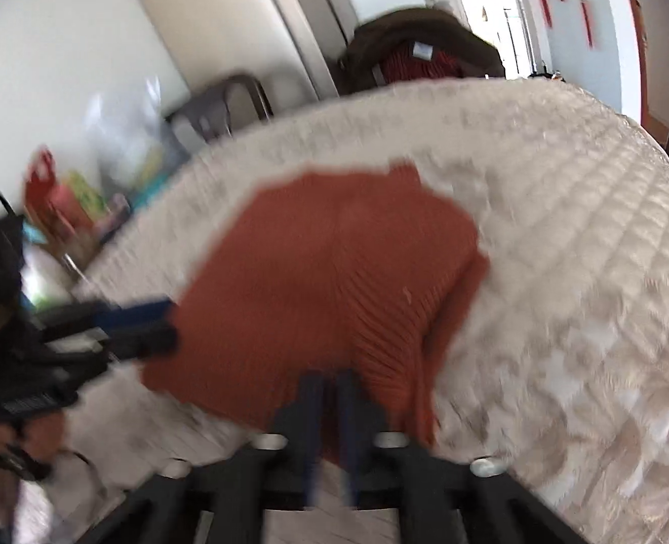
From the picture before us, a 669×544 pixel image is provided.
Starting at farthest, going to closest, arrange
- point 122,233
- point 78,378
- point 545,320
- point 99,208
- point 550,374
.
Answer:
point 99,208 > point 122,233 > point 545,320 > point 550,374 > point 78,378

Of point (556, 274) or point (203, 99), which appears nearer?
point (556, 274)

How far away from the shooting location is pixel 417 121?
38.2 centimetres

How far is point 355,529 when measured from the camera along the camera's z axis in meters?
0.10

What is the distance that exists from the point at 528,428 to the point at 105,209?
1066mm

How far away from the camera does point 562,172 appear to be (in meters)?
0.21

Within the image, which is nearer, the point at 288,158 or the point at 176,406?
the point at 176,406

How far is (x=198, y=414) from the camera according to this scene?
16.3 cm

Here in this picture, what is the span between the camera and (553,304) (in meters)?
0.14

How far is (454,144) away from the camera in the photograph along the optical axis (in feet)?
0.99

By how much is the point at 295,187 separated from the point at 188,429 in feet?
0.65

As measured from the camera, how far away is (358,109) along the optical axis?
0.51 m

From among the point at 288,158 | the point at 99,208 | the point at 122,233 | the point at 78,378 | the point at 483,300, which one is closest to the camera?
the point at 78,378

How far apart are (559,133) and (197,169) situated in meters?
0.64

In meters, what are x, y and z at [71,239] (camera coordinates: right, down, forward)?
(-0.594, -0.094, 0.520)

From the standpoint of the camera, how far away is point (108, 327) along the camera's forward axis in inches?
5.70

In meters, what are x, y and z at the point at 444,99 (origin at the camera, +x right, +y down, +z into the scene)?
(0.176, -0.281, 0.427)

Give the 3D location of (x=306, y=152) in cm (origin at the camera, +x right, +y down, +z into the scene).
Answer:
(-3.8, -16.9, 41.7)

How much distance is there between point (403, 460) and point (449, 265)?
0.10m

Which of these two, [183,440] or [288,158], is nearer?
[183,440]

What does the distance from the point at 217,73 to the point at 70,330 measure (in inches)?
52.23

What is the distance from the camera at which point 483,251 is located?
0.607ft

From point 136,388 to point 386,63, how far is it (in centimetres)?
124.9
